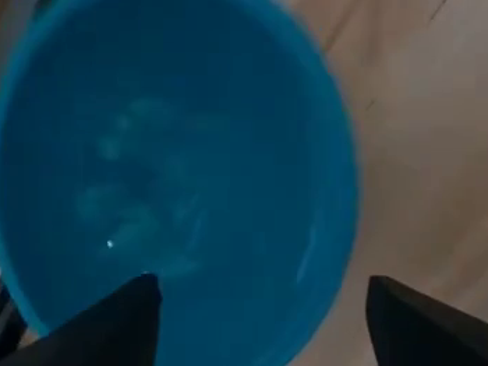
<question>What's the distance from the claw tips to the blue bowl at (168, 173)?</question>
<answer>10.1 centimeters</answer>
